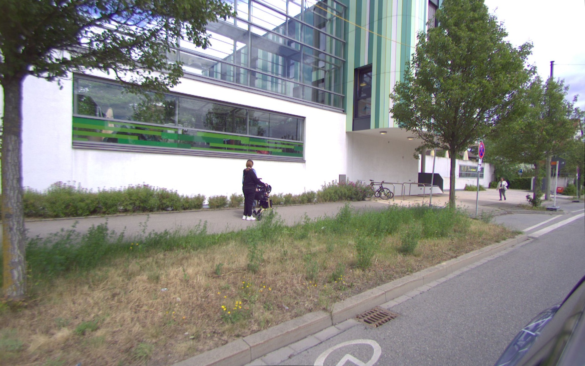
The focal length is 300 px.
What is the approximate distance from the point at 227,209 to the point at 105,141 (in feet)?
14.1

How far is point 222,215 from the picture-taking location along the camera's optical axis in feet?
29.4

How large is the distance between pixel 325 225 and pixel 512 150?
14.6 meters

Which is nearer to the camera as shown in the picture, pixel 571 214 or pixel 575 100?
pixel 571 214

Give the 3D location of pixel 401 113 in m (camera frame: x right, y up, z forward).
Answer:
(3.63, 2.03, 9.74)

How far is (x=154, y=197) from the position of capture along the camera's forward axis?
8921mm

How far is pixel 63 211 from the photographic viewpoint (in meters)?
7.56

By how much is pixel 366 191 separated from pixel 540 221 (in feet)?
22.3

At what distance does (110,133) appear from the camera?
31.2 ft

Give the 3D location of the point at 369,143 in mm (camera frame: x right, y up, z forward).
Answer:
(4833, 2083, 17994)

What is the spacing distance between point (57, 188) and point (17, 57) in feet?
20.8

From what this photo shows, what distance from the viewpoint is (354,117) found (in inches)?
640

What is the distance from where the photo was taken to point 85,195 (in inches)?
313

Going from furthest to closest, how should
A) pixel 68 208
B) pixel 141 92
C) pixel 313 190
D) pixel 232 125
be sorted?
pixel 313 190
pixel 232 125
pixel 68 208
pixel 141 92

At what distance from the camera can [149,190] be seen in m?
8.81

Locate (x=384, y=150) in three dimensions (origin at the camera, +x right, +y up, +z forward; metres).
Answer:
(6.03, 1.73, 19.01)

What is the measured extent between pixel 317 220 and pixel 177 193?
4624 mm

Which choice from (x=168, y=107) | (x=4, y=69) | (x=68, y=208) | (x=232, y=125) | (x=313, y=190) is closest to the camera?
(x=4, y=69)

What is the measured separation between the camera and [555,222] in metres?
11.3

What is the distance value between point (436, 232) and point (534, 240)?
2.78m

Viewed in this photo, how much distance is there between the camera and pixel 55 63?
275 centimetres

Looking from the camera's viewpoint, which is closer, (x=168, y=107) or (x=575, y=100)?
(x=168, y=107)

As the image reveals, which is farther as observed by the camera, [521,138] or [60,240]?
[521,138]
